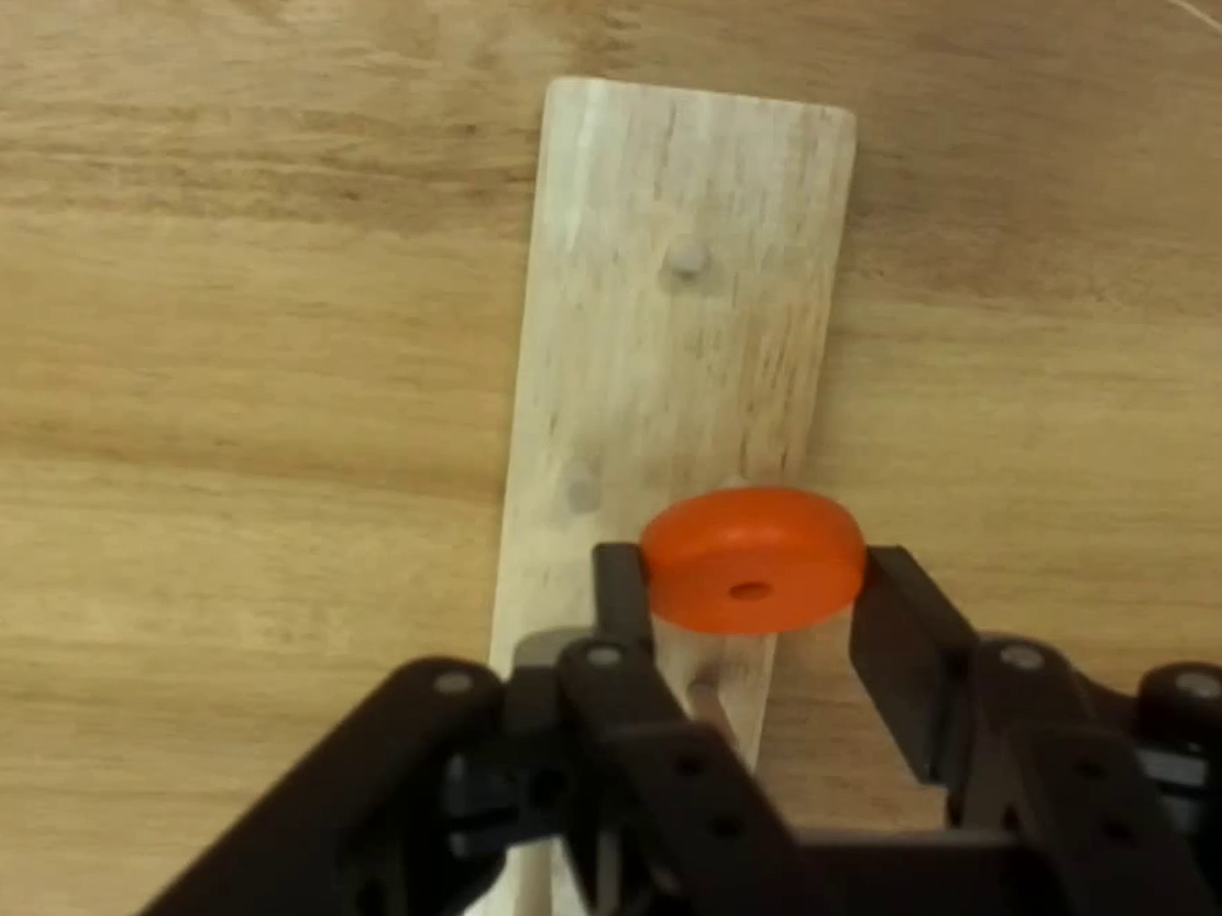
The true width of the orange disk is 0.03 meters.
